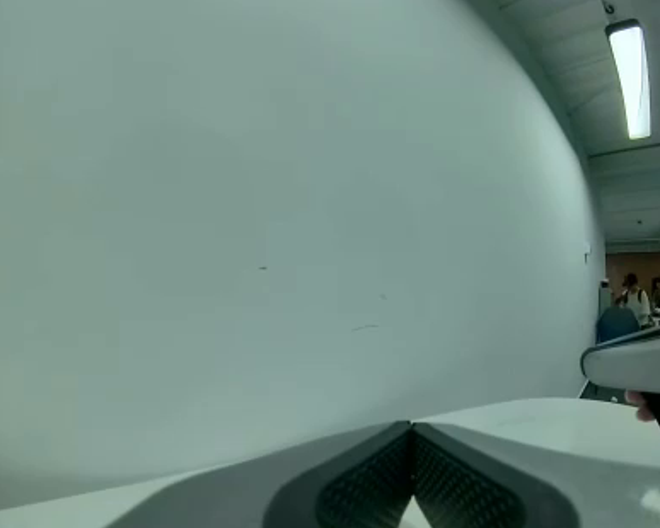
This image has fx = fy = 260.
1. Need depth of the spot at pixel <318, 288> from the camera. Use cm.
37.0 centimeters.
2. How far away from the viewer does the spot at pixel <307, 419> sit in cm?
33.8 centimeters.
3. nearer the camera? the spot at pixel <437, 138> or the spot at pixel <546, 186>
The spot at pixel <437, 138>.
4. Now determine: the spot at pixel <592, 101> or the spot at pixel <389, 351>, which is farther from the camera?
The spot at pixel <592, 101>.
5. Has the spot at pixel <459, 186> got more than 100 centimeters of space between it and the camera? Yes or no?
No.
